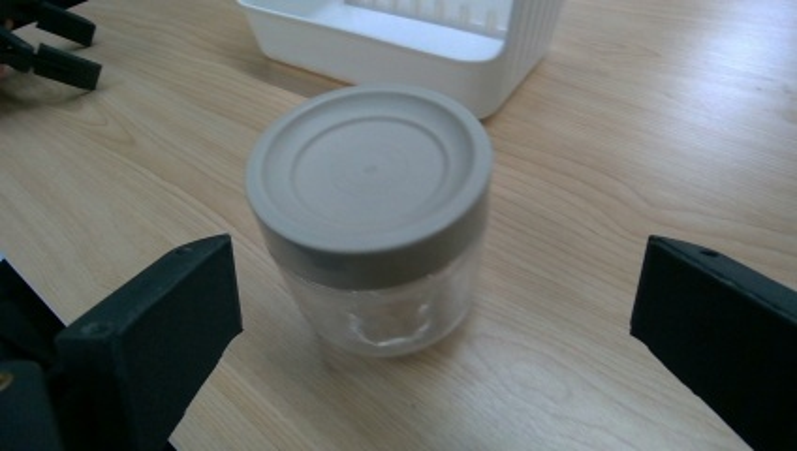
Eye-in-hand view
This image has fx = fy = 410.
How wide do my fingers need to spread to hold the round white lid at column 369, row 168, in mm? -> Maybe 72 mm.
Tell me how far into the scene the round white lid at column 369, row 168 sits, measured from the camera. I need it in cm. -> Around 13.5 cm.
